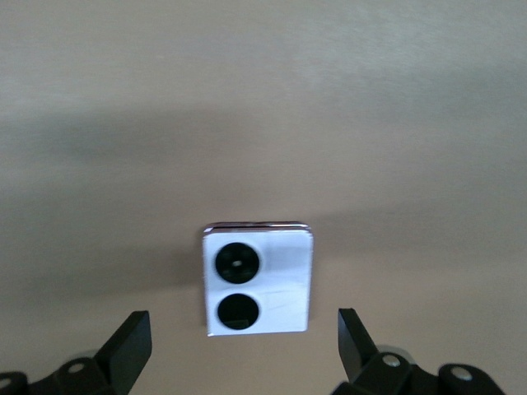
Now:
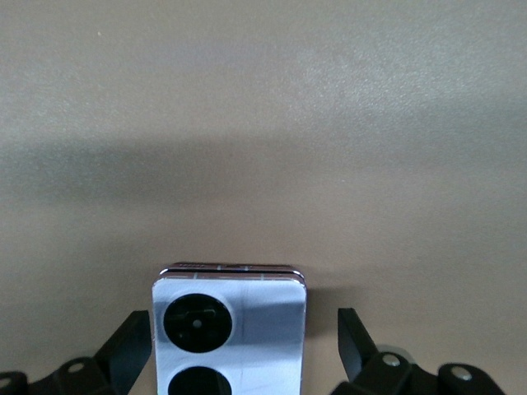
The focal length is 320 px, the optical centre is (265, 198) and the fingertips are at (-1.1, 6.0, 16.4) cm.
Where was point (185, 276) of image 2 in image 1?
[227, 230]
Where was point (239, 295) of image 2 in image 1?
[266, 243]
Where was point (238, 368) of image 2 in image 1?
[265, 293]
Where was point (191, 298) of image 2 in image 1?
[232, 245]
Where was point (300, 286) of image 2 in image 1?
[308, 235]
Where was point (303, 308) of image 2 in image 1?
[310, 250]
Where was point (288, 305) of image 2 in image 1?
[300, 249]
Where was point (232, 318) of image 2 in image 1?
[261, 259]
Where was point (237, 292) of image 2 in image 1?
[264, 240]
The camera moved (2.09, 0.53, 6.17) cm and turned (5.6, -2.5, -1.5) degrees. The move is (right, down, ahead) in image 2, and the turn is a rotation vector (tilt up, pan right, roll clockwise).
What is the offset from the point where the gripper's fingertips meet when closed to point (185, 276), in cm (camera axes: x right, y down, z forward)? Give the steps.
In image 1: (227, 230)
Lens distortion: small
With the camera's turn undone = (227, 230) rotated by (-5.6, 2.5, 1.5) degrees = (239, 261)
Shift in x = 239 − 185 = 54 px
Pixels from centre = 239 − 265 = -26 px
Depth = (focal length × move right − pixels from centre × move ahead) ÷ shift = (320 × 2.09 − (-26) × 6.17) ÷ 54 = (668.8 − (-160.42)) ÷ 54 = 829.22 ÷ 54 = 15.4 cm
Right of the camera = (x − centre x) × depth ÷ focal length = (185 − 265) × 15.4 ÷ 320 = -3.9 cm
Down from the camera = (y − centre y) × depth ÷ focal length = (276 − 198) × 15.4 ÷ 320 = 3.8 cm
Offset = (right, down, depth) − fingertips = (-3.9, 3.8, 15.4) − (-1.1, 6.0, 16.4) = (-2.8, -2.2, -1.0) cm
Between the fingers? no
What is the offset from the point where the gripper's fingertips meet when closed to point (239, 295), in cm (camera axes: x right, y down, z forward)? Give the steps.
In image 1: (266, 243)
Lens distortion: small
With the camera's turn undone = (266, 243) rotated by (-5.6, 2.5, 1.5) degrees = (279, 276)
Shift in x = 279 − 239 = 40 px
Pixels from centre = 279 − 265 = 14 px
Depth = (focal length × move right − pixels from centre × move ahead) ÷ shift = (320 × 2.09 − 14 × 6.17) ÷ 40 = (668.8 − 86.38) ÷ 40 = 582.42 ÷ 40 = 14.6 cm
Right of the camera = (x − centre x) × depth ÷ focal length = (239 − 265) × 14.6 ÷ 320 = -1.2 cm
Down from the camera = (y − centre y) × depth ÷ focal length = (295 − 198) × 14.6 ÷ 320 = 4.4 cm
Offset = (right, down, depth) − fingertips = (-1.2, 4.4, 14.6) − (-1.1, 6.0, 16.4) = (-0.1, -1.6, -1.8) cm
Between the fingers? maybe
